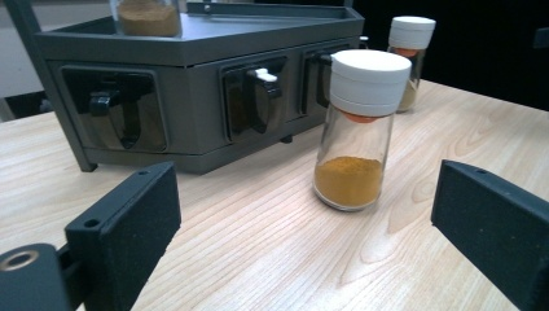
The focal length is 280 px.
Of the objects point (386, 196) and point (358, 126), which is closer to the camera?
point (358, 126)

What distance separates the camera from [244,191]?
32.9 cm

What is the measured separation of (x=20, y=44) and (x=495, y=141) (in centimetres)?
174.4

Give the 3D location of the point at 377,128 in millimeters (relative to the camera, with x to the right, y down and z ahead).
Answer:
(93, -25, 256)

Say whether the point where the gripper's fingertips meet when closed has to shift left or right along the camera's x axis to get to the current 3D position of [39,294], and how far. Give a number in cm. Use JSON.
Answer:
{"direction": "left", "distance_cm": 4.7}

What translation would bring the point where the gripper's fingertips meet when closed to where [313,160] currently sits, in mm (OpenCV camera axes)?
(45, -2, 277)

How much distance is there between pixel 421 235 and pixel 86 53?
0.377m

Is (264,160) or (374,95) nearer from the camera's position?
(374,95)

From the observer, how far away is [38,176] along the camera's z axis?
13.46 inches

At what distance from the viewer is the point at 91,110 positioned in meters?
0.276

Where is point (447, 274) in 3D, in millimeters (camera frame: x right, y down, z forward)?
(148, 101, 240)

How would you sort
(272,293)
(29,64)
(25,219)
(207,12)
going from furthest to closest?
(29,64), (207,12), (25,219), (272,293)

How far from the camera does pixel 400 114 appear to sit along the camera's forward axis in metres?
0.535

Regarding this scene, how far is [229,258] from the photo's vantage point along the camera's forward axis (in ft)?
0.815

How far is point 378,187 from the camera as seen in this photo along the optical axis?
299 millimetres

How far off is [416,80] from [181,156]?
43.4 centimetres

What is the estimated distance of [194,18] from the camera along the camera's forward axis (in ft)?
1.577

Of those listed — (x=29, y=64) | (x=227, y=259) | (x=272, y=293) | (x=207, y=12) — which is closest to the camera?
(x=272, y=293)

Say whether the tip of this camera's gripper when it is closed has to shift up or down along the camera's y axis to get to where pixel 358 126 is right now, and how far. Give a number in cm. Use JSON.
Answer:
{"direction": "up", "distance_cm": 3.4}

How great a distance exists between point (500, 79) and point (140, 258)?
1.031 meters

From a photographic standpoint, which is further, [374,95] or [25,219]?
[25,219]

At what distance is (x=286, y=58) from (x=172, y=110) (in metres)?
0.152

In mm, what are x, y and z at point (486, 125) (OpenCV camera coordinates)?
(381, -56, 503)

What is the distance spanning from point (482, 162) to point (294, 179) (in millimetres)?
274

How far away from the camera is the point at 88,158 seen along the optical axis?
34.8 centimetres

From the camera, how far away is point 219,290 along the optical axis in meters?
0.222

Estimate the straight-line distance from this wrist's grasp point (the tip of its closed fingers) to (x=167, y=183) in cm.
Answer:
5.1
